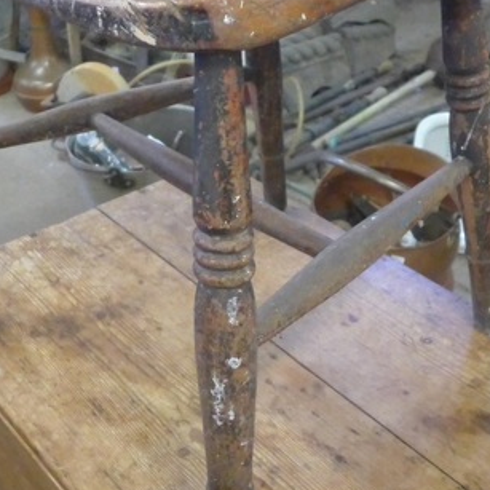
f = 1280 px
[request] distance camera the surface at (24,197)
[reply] 2.65 m
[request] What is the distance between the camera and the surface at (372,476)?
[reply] 1.36 m
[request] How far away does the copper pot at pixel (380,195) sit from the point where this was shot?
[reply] 2.20 m
